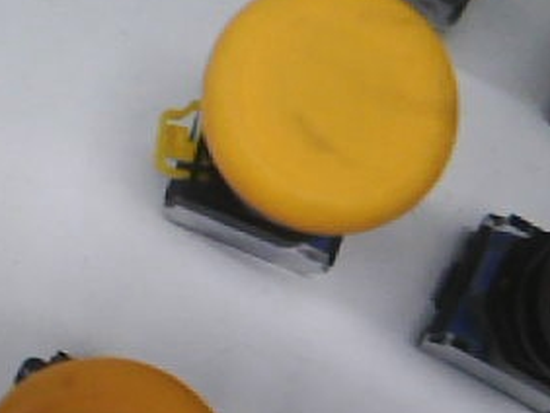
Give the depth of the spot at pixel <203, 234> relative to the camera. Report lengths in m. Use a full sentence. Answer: The estimated depth of the spot at pixel <203, 234> from the camera is 0.205 m.
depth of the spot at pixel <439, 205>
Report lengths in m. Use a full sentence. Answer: The range from the camera to the spot at pixel <439, 205> is 0.217 m.
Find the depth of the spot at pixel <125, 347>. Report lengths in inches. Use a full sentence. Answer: The spot at pixel <125, 347> sits 7.9 in from the camera.
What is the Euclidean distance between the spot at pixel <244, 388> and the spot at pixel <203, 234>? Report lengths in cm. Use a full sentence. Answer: The distance separating the spot at pixel <244, 388> and the spot at pixel <203, 234> is roughly 3.4 cm.
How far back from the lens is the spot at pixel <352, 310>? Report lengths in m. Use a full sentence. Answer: In camera coordinates, the spot at pixel <352, 310> has a depth of 0.210 m.
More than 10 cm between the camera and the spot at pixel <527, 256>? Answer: yep
